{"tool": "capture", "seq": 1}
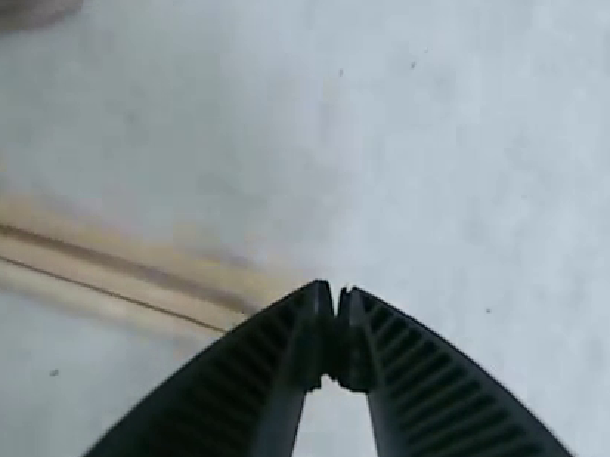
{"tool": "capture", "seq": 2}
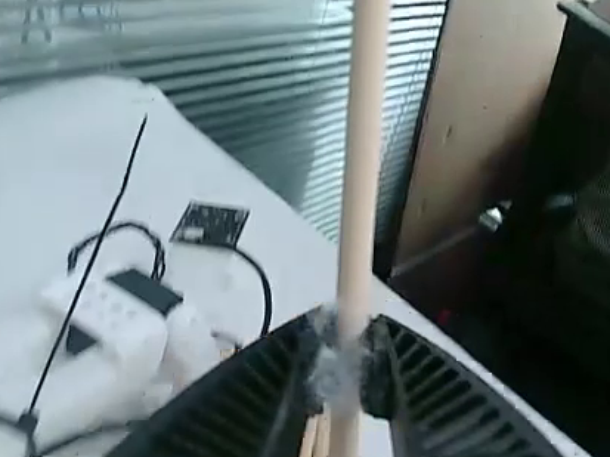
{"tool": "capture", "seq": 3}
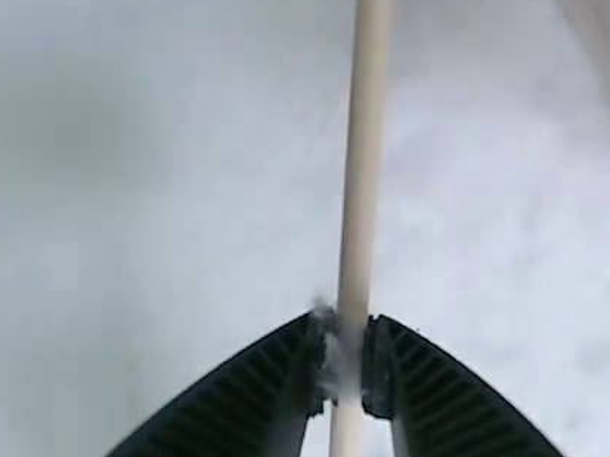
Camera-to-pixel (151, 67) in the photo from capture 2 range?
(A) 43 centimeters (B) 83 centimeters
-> (B)
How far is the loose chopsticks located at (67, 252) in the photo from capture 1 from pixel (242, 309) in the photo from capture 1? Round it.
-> 5 centimeters
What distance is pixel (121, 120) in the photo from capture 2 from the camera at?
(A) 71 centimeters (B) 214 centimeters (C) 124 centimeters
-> (A)
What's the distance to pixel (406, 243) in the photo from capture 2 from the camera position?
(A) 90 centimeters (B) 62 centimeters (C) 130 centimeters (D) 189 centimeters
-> (C)
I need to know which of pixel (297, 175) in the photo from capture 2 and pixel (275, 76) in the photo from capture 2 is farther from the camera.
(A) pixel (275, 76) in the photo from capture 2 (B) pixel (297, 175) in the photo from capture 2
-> (B)
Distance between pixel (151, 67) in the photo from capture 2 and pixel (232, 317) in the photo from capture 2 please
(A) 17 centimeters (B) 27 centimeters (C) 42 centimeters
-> (C)
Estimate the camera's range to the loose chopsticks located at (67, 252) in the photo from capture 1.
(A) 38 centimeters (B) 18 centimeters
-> (B)
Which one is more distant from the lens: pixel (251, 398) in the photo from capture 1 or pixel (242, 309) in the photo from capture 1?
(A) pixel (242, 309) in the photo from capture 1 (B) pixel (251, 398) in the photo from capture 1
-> (A)
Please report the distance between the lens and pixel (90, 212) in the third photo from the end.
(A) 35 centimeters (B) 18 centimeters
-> (B)
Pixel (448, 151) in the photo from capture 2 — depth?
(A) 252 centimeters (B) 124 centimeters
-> (B)
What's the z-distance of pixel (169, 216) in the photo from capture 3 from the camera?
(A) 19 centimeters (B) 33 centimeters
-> (A)
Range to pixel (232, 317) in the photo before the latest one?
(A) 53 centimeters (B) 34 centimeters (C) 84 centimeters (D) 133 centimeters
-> (A)
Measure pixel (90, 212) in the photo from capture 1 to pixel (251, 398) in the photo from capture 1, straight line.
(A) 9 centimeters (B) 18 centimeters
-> (A)
